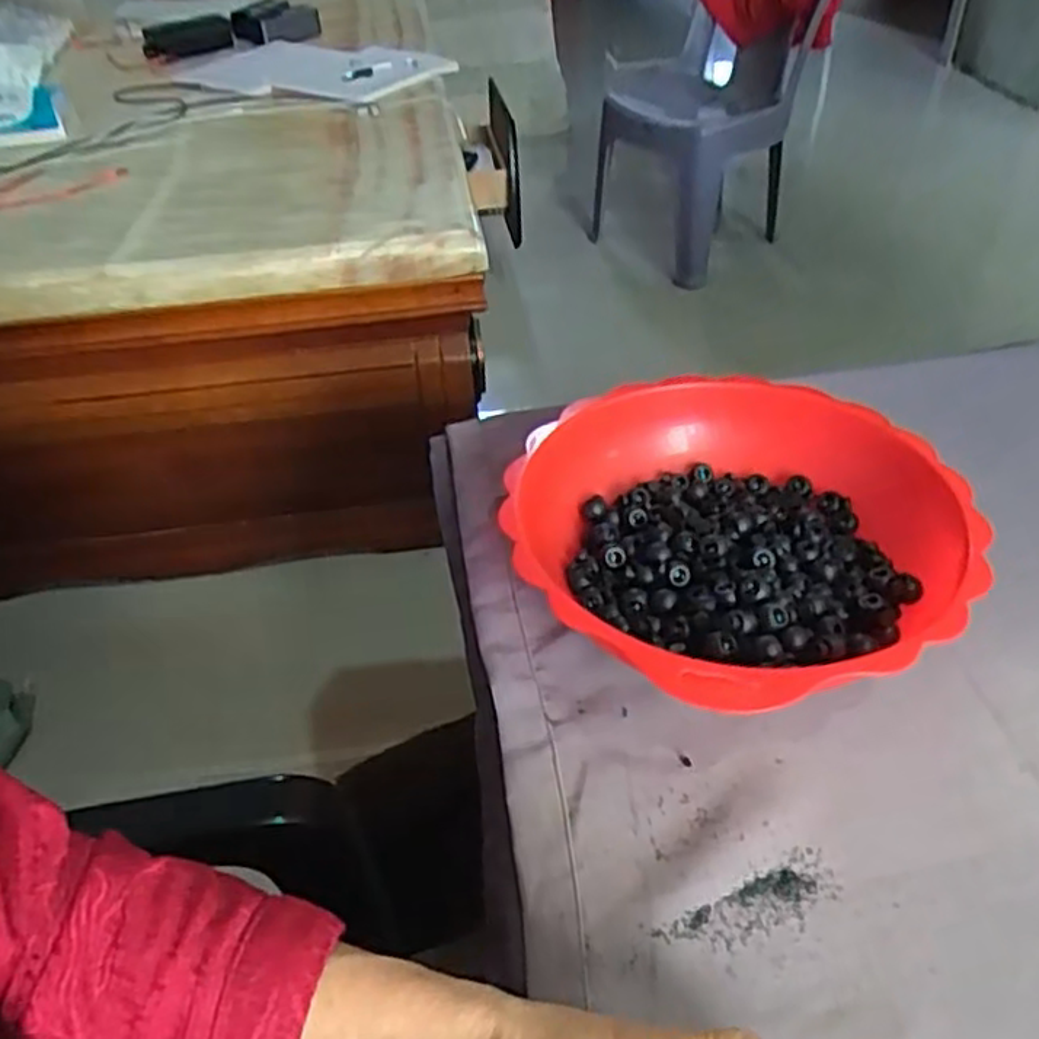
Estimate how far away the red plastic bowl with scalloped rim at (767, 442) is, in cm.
49.0
